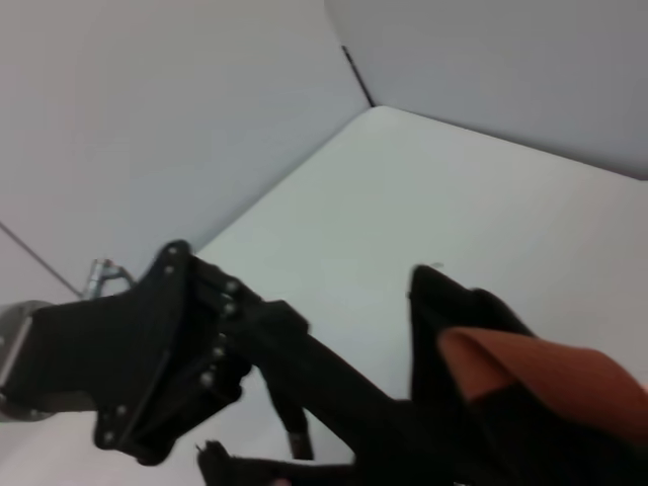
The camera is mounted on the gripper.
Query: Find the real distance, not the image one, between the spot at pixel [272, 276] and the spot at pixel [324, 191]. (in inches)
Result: It comes to 5 in.
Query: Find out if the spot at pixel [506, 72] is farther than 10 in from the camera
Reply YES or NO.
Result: YES.
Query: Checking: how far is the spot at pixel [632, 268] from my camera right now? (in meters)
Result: About 0.43 m.
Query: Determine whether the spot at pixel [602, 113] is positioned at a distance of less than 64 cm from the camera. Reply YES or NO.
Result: YES.
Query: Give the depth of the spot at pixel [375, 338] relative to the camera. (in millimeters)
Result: The camera is 498 mm from the spot at pixel [375, 338].
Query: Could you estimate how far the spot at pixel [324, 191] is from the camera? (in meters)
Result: The spot at pixel [324, 191] sits about 0.69 m away.
